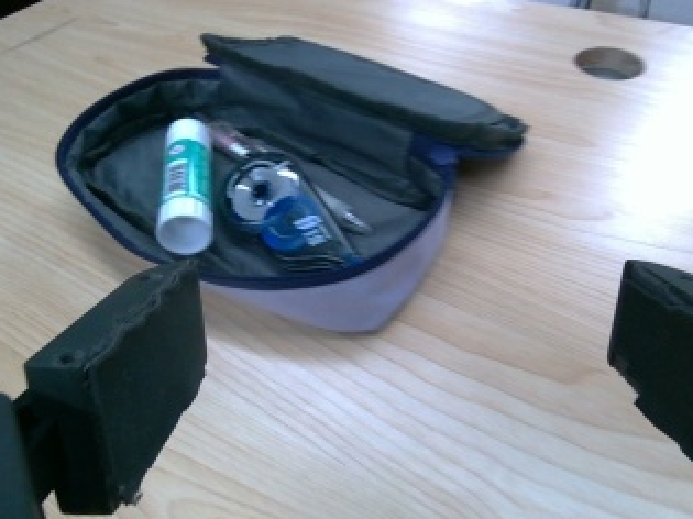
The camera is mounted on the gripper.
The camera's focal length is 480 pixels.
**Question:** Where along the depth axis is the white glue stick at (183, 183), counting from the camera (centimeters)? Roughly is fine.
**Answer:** The camera is 25 centimeters from the white glue stick at (183, 183).

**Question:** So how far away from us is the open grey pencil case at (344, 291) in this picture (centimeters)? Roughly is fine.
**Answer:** 20 centimeters, roughly.

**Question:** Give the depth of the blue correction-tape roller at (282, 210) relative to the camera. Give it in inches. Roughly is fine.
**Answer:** Roughly 10 inches from the viewpoint.

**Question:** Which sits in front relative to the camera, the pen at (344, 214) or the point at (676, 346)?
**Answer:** The point at (676, 346), it seems.

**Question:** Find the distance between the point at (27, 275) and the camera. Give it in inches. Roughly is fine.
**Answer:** I'd estimate 10 inches.

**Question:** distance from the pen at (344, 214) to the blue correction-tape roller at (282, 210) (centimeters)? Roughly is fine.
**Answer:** Just about 3 centimeters.

